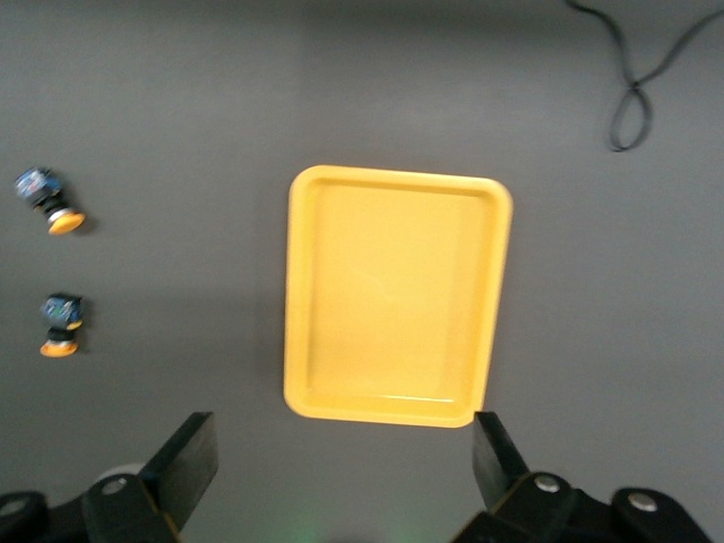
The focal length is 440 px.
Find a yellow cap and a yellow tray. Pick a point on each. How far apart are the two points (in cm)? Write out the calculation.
Yellow cap: pixel (69, 221), depth ≈ 54.6 cm
Yellow tray: pixel (396, 253), depth ≈ 57.0 cm
Difference in the image plane ≈ 41.5 cm
Depth difference = 57.0 - 54.6 = 2.4 cm
Straight-line distance = √(difference in the image plane² + depth difference²) = √(41.5² + 2.4²) = 41.6 cm
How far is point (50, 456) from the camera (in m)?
0.653
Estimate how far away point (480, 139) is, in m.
0.537
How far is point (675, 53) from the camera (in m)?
0.510
